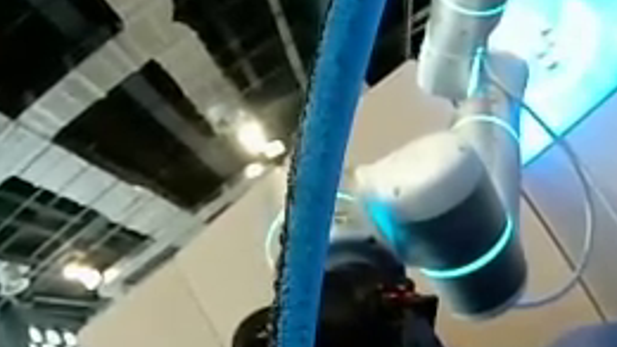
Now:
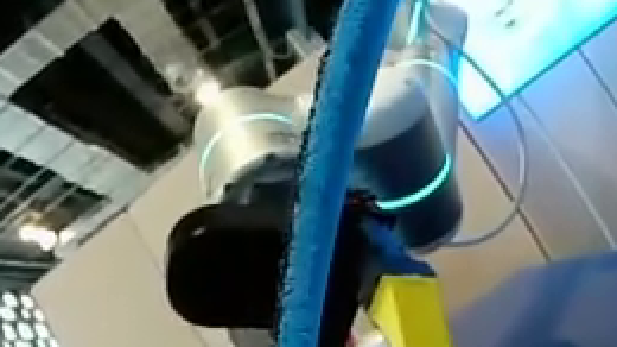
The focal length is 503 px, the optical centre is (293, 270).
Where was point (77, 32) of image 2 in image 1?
[118, 73]
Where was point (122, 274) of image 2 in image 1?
[167, 319]
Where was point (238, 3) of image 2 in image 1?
[277, 43]
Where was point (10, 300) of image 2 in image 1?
[53, 337]
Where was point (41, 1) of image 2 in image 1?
[82, 42]
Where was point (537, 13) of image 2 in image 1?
[579, 53]
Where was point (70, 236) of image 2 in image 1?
[114, 275]
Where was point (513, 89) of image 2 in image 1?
[560, 132]
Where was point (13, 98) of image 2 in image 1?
[55, 139]
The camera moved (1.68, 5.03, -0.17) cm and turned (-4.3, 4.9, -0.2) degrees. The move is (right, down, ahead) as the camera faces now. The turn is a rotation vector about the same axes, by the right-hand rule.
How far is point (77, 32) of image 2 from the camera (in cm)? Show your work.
In image 1: (118, 73)
Lens distortion: too large to triangulate
Estimated depth ≈ 487.1 cm
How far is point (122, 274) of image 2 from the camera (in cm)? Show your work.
In image 1: (167, 319)
Lens distortion: too large to triangulate
Estimated depth ≈ 251.2 cm
